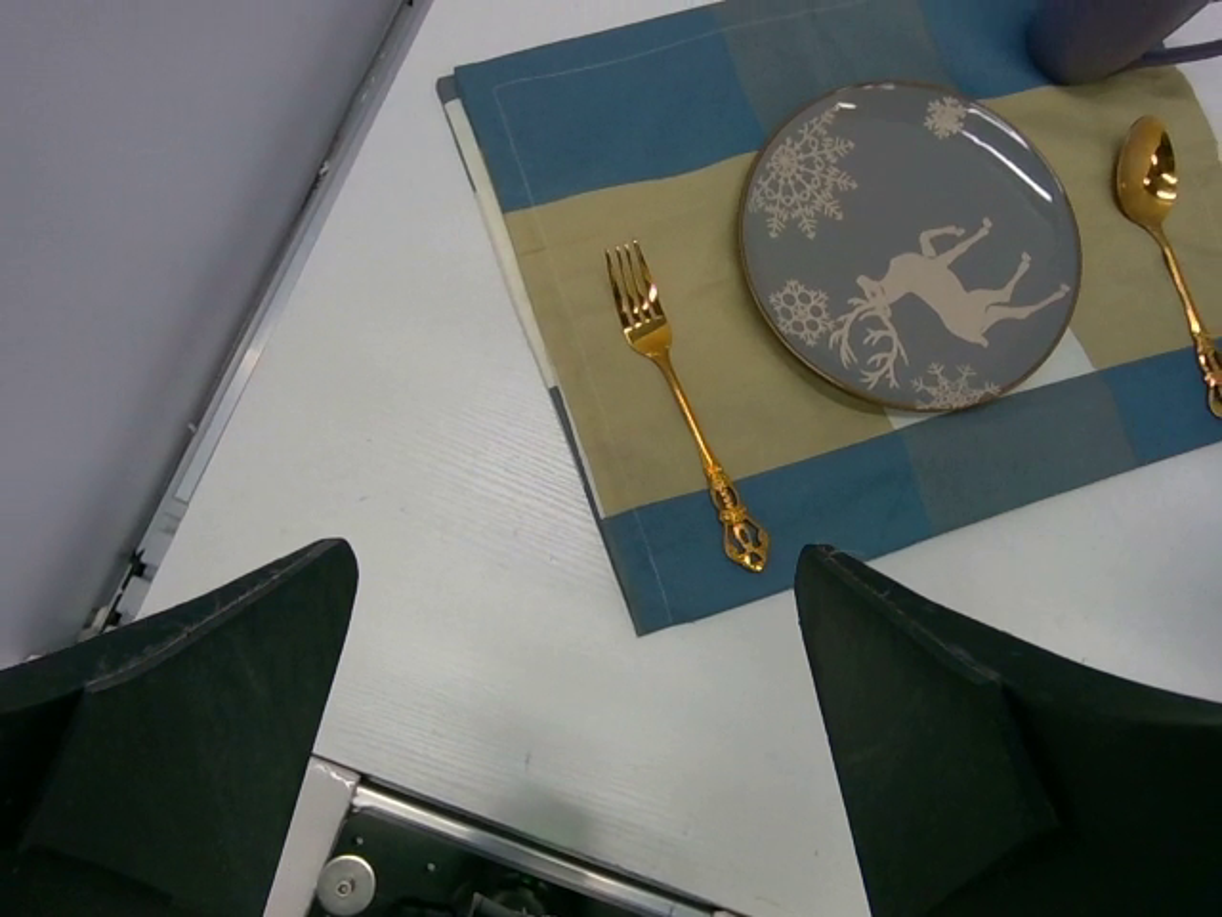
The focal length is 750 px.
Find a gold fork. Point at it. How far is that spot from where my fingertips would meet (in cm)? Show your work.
Where the fingertips would meet: pixel (575, 556), depth ≈ 14.9 cm
Gold fork: pixel (678, 392), depth ≈ 43.4 cm
Ahead = object depth − fingertip depth = 43.4 − 14.9 = 28.5 cm
Right of the fingertips ≈ 5.0 cm
Down from the fingertips ≈ -6.2 cm
Total distance = √(ahead² + right² + down²) = √(28.5² + 5.0² + (-6.2)²) = 29.6 cm
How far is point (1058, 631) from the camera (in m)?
0.430
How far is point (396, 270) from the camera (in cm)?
44.3
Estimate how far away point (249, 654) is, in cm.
10.5
